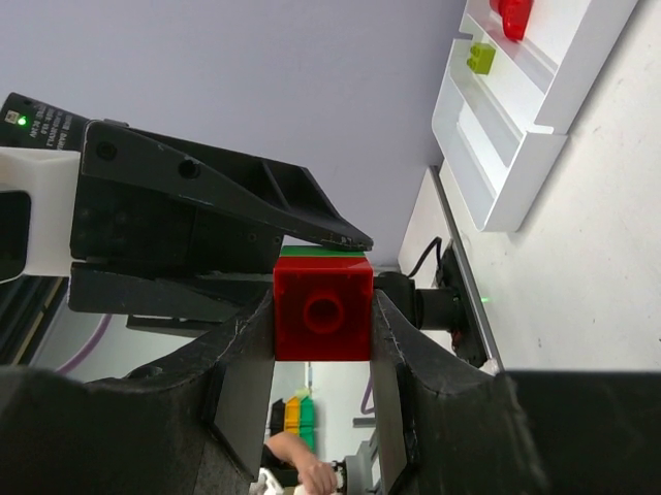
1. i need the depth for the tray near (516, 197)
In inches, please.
16.7 in
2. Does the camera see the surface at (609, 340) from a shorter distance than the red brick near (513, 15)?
Yep
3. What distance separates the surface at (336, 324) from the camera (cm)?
13.0 cm
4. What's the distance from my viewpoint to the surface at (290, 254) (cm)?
15.1 cm
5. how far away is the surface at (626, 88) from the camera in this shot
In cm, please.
31.3 cm
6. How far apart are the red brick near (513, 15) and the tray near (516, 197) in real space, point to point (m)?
0.211 m
